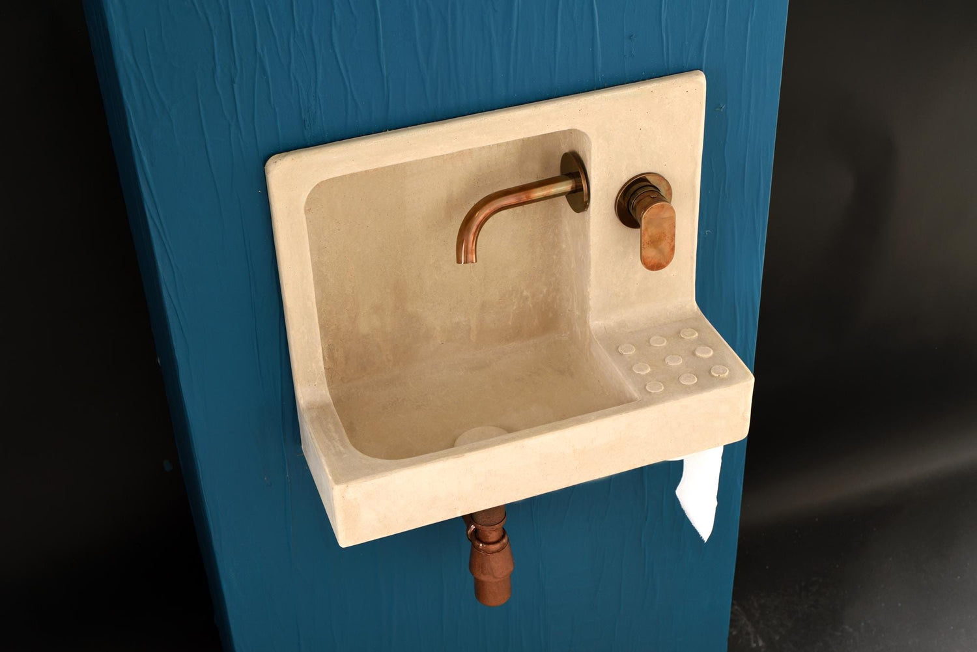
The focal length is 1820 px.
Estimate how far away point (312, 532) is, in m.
1.83
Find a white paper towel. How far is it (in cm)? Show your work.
Location: (701, 489)
Opposite edges: (703, 451), (703, 540)
Apparent size = 540 - 451 = 89 px
Real size ≈ 9.0 cm
Distance from the camera = focal length × real size / apparent size = 1820 × 9.0 / 89 = 184.0 cm
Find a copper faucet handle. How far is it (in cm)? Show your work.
Location: (650, 217)
Opposite edges: (639, 174), (662, 269)
Apparent size = √((662 - 639)² + (269 - 174)²) = 98 px
Real size ≈ 9.0 cm
Distance from the camera = focal length × real size / apparent size = 1820 × 9.0 / 98 = 167.1 cm
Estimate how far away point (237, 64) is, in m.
1.51
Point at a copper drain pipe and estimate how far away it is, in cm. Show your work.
Location: (490, 555)
Opposite edges: (484, 509), (494, 606)
Apparent size = √((494 - 484)² + (606 - 509)²) = 98 px
Real size ≈ 9.6 cm
Distance from the camera = focal length × real size / apparent size = 1820 × 9.6 / 98 = 178.3 cm
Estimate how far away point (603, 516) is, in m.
1.97
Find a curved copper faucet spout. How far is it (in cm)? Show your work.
Location: (521, 198)
Opposite edges: (455, 242), (585, 170)
Apparent size = √((585 - 455)² + (242 - 170)²) = 149 px
Real size ≈ 13.6 cm
Distance from the camera = focal length × real size / apparent size = 1820 × 13.6 / 149 = 166.1 cm
